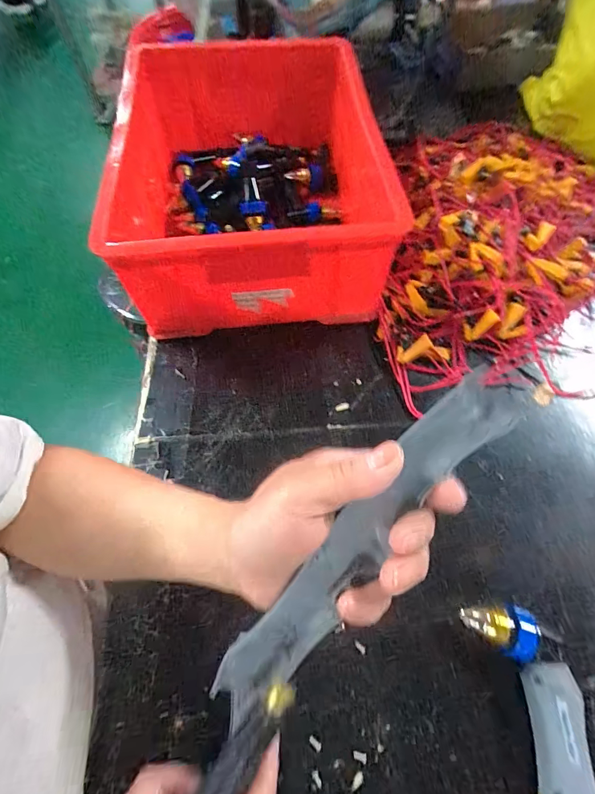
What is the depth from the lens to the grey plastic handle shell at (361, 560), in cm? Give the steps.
Edge pixels: (500, 384), (226, 693)
Physical span across the line of sight: about 22.7 cm
Apparent span = sqrt((500 - 226)^2 + (693 - 384)^2) = 413 px
Focal length: about 380 px
Distance = focal length * physical span / apparent span = 380 * 22.7 / 413 = 20.9 cm
